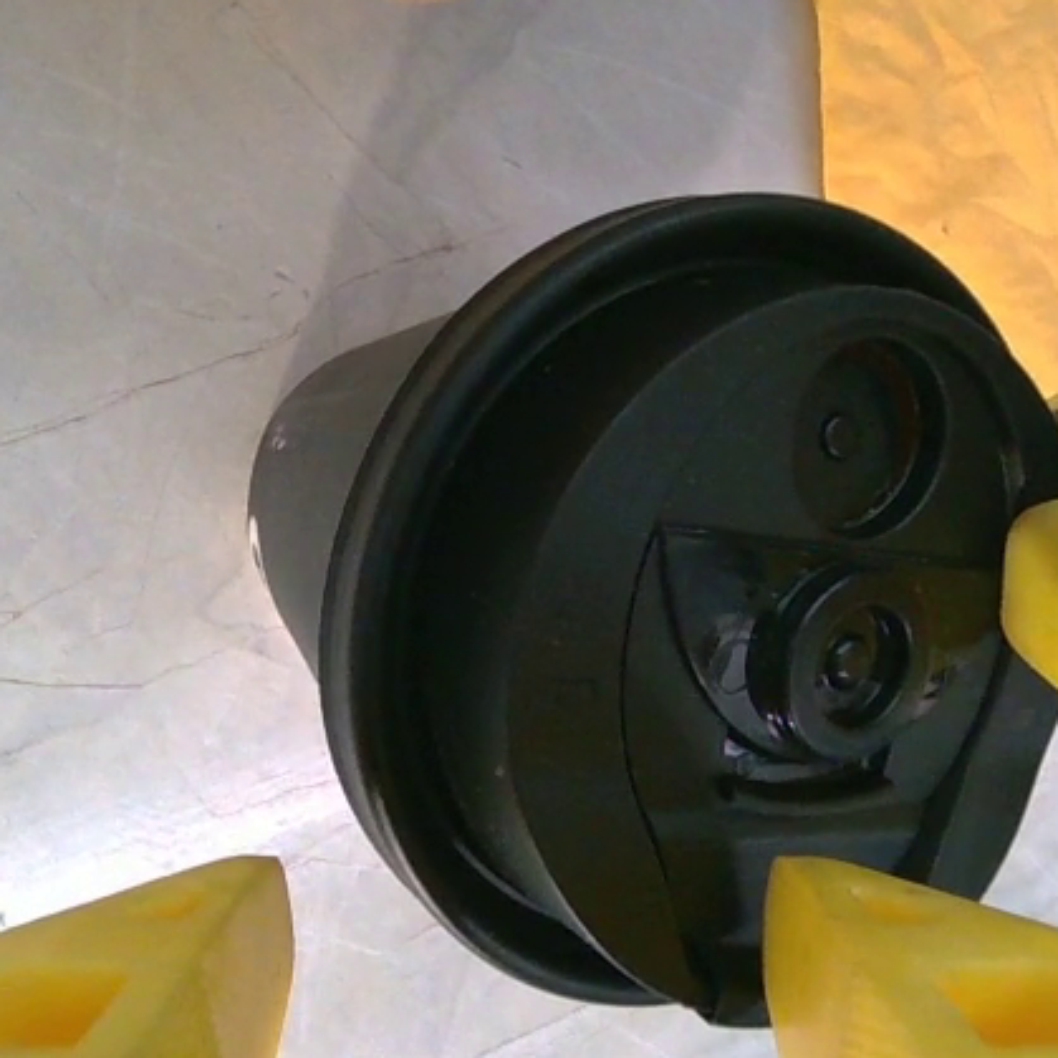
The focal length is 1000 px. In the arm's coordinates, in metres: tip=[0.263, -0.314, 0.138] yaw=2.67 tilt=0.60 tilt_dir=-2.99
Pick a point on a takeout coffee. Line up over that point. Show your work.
Takeout coffee: pixel (688, 609)
Spot straight below the gripper: (529, 911)
Error right in the picture ≈ 0.013 m
Error up in the picture ≈ 0.029 m
Picture right, in the arm's axes = (cos(yaw), sin(yaw)) = (cos(2.67), sin(2.67)) = (-0.891, 0.454)
Picture up, in the arm's axes = (-sin(yaw), cos(yaw)) = (-0.454, -0.891)
Move = error right · picture right + error up · picture up = 0.013 · (-0.891, 0.454) + 0.029 · (-0.454, -0.891) = (-0.025, -0.020) m
New position = tip + move = (0.263, -0.314) + (-0.025, -0.020) = (0.238, -0.334) m
Distance to move = √((-0.025)² + (-0.020)²) = 0.032 m
Lined up to begin with (within 0.02 m)? 0.032 ≥ 0.02, so no
